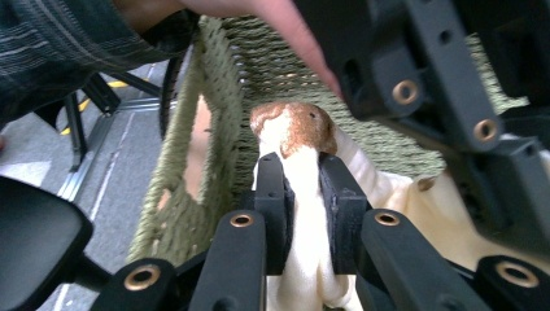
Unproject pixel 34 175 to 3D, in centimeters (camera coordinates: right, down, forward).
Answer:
(-105.2, 8.9, 122.5)

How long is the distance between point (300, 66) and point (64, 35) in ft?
0.66

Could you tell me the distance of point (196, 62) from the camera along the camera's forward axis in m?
0.19

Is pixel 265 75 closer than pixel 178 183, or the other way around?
pixel 178 183

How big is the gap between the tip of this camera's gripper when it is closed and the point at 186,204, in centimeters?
7.5

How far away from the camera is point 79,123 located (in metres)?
1.20

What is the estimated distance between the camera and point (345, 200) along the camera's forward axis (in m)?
0.07

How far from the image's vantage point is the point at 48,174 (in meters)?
1.21

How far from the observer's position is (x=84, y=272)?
343mm

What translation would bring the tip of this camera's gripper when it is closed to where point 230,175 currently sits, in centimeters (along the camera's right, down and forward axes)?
(-4.7, 1.1, 13.4)

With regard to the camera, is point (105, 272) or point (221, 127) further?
point (105, 272)

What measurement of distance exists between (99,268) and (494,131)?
1.464 ft

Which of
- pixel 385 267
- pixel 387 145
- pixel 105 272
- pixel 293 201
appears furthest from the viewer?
pixel 105 272

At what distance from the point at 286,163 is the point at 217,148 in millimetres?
131

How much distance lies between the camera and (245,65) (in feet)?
0.95

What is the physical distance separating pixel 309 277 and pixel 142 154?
123.7cm

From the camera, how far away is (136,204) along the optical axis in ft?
3.45

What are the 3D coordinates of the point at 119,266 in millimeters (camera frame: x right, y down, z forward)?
(-514, 370, 931)

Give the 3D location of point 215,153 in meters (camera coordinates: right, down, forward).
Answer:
(-0.044, -0.001, 0.212)

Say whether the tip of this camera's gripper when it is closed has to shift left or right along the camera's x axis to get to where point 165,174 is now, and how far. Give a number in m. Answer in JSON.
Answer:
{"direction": "left", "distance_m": 0.062}

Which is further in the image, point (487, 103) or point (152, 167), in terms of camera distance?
point (152, 167)

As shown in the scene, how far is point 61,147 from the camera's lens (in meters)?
1.29

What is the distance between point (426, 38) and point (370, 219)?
44mm

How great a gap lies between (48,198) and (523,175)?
322mm

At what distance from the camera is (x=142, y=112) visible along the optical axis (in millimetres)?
1315

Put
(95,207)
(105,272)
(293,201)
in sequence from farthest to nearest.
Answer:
(95,207) > (105,272) > (293,201)

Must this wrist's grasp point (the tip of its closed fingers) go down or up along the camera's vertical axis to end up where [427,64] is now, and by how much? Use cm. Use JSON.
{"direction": "up", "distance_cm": 2.8}
